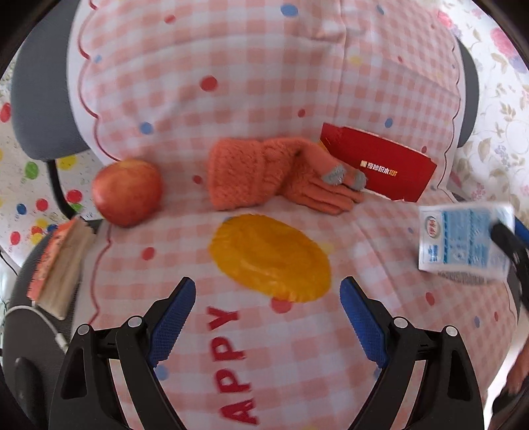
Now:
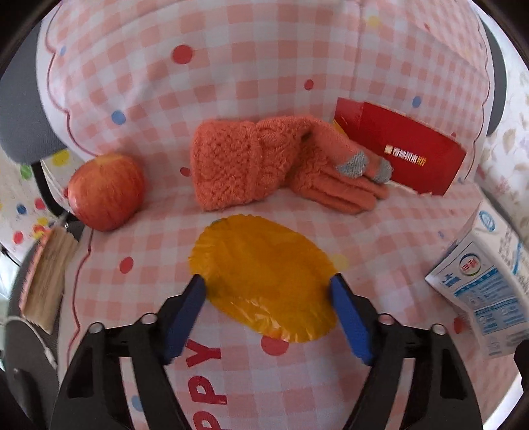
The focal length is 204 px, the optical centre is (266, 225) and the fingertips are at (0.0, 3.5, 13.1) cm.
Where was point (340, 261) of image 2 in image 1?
[327, 248]
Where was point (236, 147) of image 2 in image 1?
[246, 160]
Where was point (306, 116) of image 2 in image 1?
[299, 137]
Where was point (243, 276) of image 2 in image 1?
[255, 255]
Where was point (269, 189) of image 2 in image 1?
[268, 195]
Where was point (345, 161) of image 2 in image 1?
[327, 173]
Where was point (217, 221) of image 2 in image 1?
[229, 218]
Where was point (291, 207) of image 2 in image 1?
[286, 209]
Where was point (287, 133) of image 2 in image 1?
[285, 151]
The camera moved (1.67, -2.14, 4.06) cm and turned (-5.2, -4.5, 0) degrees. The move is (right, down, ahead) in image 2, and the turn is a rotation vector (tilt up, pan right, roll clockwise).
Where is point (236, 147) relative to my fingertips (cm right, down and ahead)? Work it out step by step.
Same point in image 1: (246, 160)
Lens distortion: small
Corrected for the turn = (246, 160) rotated by (5.2, 4.5, 0) degrees = (262, 139)
Disparity in x = 262 - 236 = 26 px
Pixels from centre = 262 - 266 = -4 px
Depth = (focal length * move right - pixels from centre * move ahead) / disparity = (204 * 1.67 - (-4) * 4.06) / 26 = (340.68 - (-16.24)) / 26 = 356.92 / 26 = 13.7 cm
Right of the camera: about -2.2 cm
Down from the camera: about -5.6 cm
From the fingertips = (right, down, depth) - fingertips = (-2.2, -5.6, 13.7) - (0.0, 3.5, 13.1) = (-2.2, -9.1, 0.6) cm
Would closing now pinch that exact spot? no
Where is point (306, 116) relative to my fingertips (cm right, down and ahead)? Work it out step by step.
Same point in image 1: (299, 137)
Lens distortion: too large to triangulate
Depth: about 13.6 cm
Right of the camera: about 3.1 cm
Down from the camera: about -8.2 cm
From the fingertips = (right, down, depth) - fingertips = (3.1, -8.2, 13.6) - (0.0, 3.5, 13.1) = (3.1, -11.7, 0.5) cm
Would closing now pinch that exact spot? no
